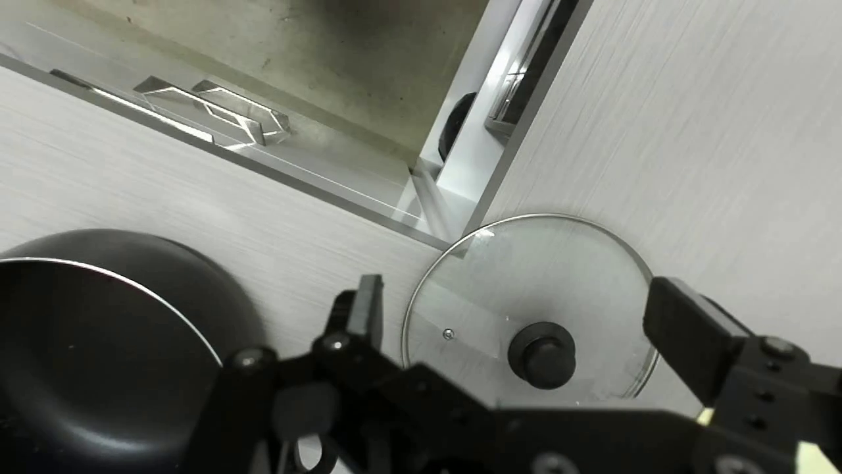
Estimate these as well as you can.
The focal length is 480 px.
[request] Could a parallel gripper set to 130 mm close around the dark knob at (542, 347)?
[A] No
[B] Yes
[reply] [B]
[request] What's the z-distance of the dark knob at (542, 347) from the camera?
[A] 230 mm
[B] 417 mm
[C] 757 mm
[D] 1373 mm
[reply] [B]
